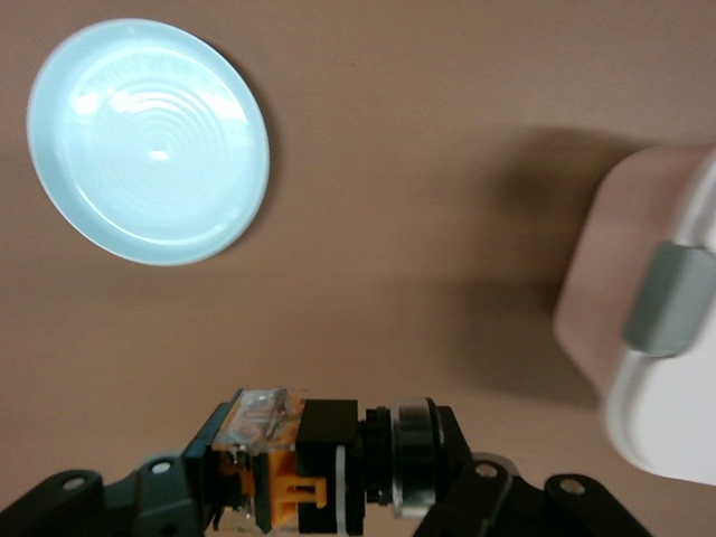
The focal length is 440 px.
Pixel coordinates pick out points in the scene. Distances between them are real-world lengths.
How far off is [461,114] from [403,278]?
0.15 metres

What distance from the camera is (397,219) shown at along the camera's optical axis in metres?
0.38

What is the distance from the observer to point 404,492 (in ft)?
0.40

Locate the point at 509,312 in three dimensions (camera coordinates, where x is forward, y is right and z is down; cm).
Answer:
(41.0, 14.0, 3.7)

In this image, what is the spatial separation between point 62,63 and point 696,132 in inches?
20.18

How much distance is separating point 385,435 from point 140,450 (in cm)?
41.4

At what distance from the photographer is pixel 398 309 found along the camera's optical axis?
0.41m

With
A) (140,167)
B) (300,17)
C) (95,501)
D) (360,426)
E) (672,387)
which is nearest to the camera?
(95,501)

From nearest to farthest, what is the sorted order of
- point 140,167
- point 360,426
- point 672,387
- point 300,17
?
point 360,426 < point 672,387 < point 300,17 < point 140,167

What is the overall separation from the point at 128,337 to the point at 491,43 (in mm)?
408

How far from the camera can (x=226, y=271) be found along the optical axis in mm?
389

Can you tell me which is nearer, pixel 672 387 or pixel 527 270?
pixel 672 387

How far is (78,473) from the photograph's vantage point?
106mm

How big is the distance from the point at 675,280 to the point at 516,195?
0.16m

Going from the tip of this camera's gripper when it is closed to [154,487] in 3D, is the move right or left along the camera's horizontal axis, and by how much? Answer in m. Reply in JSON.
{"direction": "left", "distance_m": 0.039}

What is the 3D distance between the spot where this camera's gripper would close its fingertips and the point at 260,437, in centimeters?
4.7

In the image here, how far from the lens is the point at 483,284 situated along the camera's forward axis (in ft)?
1.31

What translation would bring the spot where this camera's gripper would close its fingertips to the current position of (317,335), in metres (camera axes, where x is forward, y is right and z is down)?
(0.246, -0.032, -0.004)

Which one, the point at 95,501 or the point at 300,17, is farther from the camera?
the point at 300,17

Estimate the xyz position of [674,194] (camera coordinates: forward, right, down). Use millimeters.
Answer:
(260, 189, -48)

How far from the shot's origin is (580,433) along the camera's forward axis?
0.45 metres

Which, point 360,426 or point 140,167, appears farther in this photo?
point 140,167

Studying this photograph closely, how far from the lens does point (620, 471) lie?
1.544ft

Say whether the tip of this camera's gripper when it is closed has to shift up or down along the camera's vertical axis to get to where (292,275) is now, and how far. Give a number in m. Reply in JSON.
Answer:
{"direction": "up", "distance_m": 0.060}

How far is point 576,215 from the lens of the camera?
0.38 meters

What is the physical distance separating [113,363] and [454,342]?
328 millimetres

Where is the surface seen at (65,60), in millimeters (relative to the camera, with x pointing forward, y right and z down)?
(323, -222, -159)
